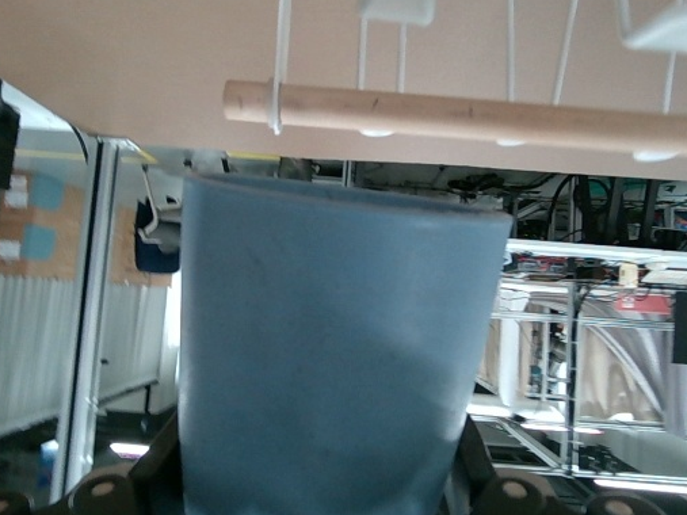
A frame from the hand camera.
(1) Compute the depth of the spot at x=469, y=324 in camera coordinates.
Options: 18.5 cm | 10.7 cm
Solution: 10.7 cm
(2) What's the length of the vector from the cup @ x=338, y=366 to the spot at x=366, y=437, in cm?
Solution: 1.9 cm
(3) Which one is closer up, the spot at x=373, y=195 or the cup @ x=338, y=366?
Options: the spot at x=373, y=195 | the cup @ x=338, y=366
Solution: the cup @ x=338, y=366
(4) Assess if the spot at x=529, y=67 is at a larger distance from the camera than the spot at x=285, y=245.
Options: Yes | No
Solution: Yes
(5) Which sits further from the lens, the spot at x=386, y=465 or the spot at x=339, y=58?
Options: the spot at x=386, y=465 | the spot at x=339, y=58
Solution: the spot at x=339, y=58
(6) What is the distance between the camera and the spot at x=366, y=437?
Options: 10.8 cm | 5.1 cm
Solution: 10.8 cm
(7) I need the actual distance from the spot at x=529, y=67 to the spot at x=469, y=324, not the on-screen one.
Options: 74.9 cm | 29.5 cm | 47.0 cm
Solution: 47.0 cm
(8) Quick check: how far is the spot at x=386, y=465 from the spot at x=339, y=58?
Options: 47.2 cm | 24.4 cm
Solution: 47.2 cm
